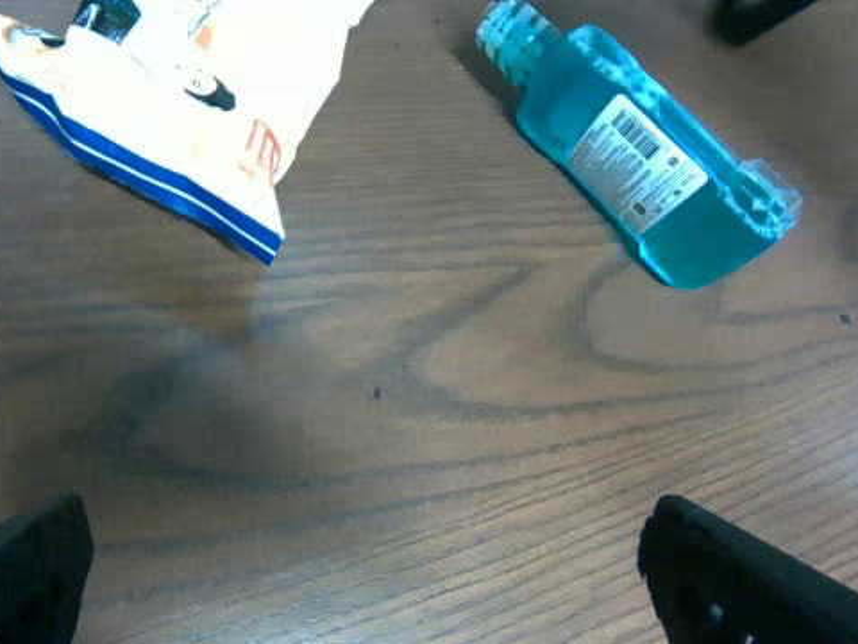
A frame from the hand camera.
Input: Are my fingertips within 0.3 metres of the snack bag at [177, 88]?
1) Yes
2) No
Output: 1)
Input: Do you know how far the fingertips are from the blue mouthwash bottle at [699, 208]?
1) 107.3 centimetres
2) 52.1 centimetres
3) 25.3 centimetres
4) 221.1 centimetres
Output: 3)
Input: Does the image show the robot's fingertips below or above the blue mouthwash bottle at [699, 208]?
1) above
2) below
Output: 2)
